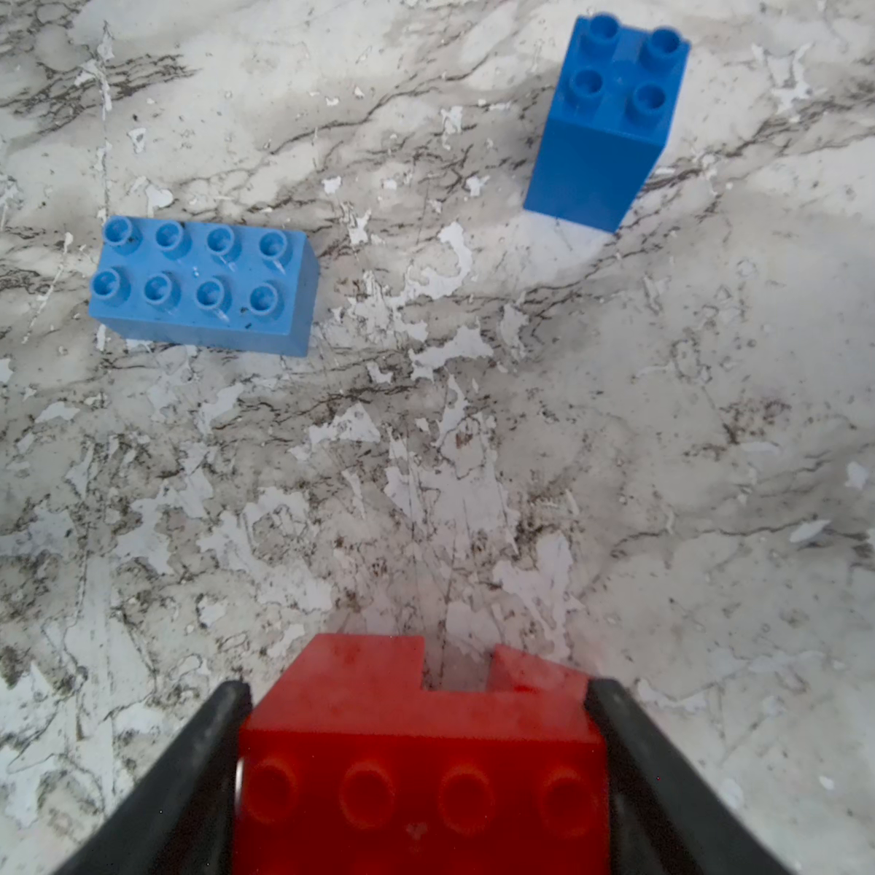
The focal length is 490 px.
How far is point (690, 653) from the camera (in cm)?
14.0
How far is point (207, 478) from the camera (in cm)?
15.7
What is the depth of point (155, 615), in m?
0.150
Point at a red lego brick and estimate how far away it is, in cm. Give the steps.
Pixel: (395, 779)
Edge pixels: (240, 754), (605, 754)
Apparent span = 605 - 240 = 365 px
Physical span ≈ 5.4 cm
Depth = focal length * physical span / apparent span = 490 * 5.4 / 365 = 7.2 cm
